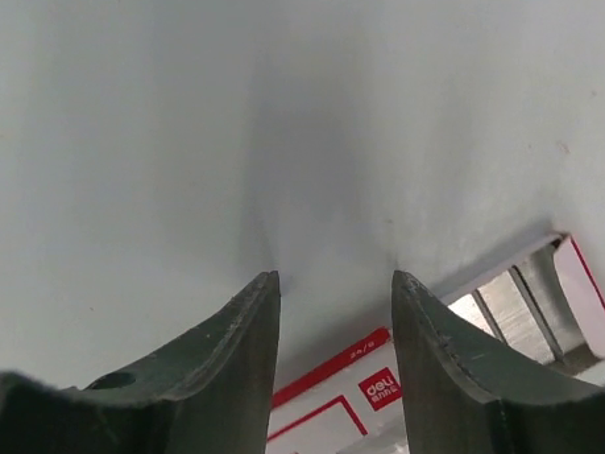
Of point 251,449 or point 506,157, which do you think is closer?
point 251,449

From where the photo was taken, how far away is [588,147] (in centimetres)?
14.3

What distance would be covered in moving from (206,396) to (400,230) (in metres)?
0.092

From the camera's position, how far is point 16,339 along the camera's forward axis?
15.8cm

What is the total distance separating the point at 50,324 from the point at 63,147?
5.2 centimetres

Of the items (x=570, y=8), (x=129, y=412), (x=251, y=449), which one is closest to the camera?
(x=129, y=412)

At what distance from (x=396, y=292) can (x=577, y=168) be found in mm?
65

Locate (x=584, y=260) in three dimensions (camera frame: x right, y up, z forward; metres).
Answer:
(0.084, -0.010, 0.148)

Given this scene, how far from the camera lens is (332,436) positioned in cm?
15.9

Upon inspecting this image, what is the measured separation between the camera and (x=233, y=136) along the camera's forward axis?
147 mm

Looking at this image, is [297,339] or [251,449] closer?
[251,449]

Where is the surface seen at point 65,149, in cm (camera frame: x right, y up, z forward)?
(-6.7, 2.2, 14.9)

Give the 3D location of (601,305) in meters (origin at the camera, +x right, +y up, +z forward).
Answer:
(0.091, -0.024, 0.150)

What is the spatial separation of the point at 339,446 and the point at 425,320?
0.254 feet

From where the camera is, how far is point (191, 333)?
0.327 feet

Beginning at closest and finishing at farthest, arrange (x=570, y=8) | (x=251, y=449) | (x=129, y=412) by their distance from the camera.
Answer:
(x=129, y=412), (x=251, y=449), (x=570, y=8)

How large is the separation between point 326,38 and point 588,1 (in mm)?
74

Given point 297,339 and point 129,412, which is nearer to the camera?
point 129,412

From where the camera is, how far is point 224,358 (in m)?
0.086

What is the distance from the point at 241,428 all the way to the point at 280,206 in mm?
71

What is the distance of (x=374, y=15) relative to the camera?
140 millimetres

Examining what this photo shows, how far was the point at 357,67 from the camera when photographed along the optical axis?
142mm

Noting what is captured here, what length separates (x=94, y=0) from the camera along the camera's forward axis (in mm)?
143
